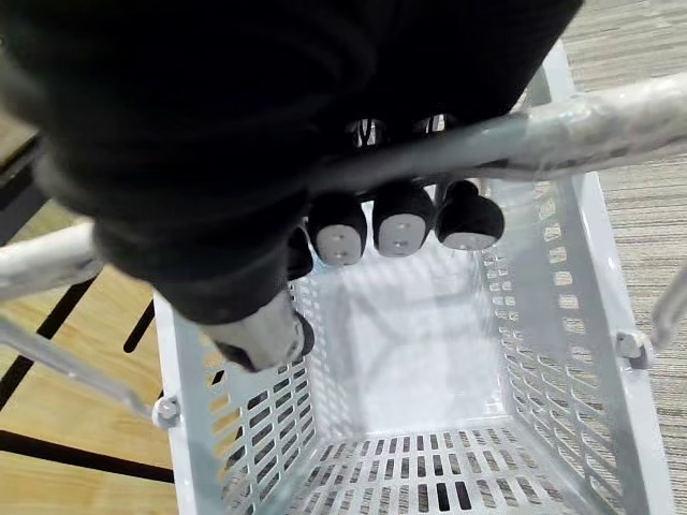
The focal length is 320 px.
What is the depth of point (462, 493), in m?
0.23
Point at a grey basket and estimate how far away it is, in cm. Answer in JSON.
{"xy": [466, 383], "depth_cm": 33.7}
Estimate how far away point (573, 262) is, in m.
0.15
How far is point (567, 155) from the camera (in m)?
0.07
